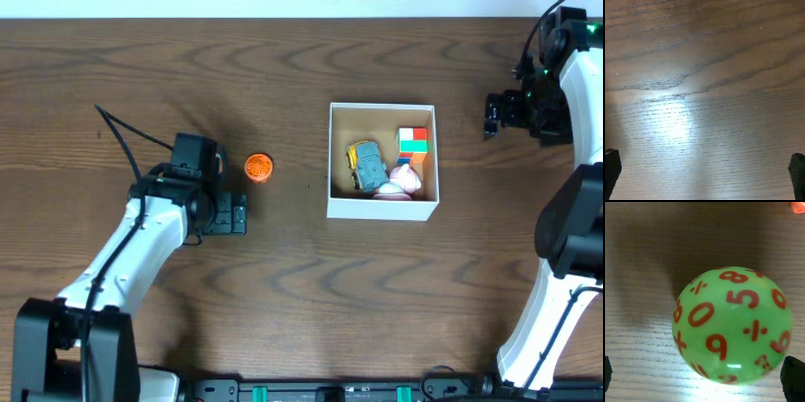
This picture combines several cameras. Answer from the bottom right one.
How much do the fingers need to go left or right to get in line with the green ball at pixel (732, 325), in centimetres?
right 1.7
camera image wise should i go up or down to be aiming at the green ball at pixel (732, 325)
up
